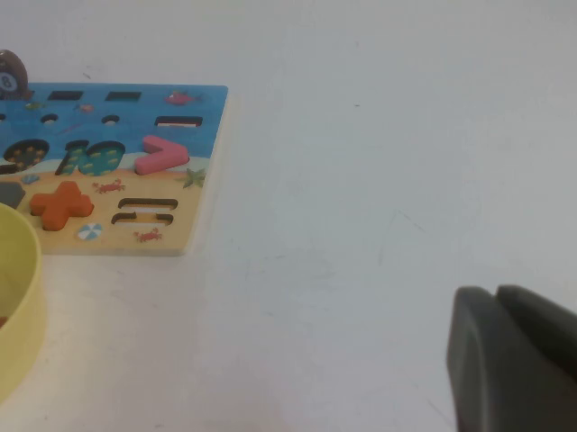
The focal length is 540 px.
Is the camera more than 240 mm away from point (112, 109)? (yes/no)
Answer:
yes
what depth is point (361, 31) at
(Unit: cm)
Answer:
51.2 cm
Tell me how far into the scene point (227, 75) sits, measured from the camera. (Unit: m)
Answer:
0.475 m
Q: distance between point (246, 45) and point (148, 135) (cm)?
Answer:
16.2 cm
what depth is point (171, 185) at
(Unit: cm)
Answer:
36.0 cm
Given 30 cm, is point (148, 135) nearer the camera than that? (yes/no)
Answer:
no
